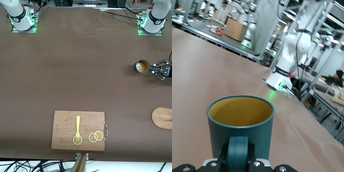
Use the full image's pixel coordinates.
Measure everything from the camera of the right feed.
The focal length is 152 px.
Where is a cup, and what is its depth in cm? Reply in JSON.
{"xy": [240, 122], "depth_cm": 20.4}
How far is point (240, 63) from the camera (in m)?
1.395
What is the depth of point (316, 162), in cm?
51.4
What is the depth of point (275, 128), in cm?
60.3
